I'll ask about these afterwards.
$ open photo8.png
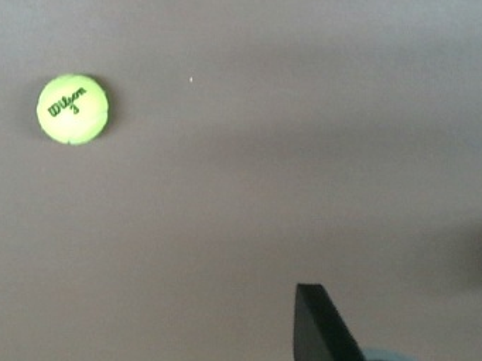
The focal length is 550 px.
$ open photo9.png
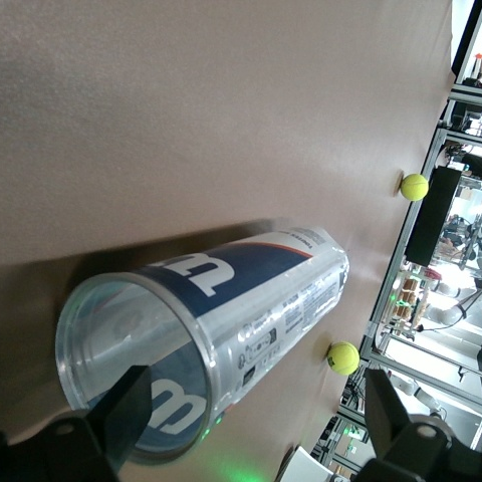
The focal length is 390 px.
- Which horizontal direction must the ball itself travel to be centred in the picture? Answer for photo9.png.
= left
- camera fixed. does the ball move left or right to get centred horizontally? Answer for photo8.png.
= right
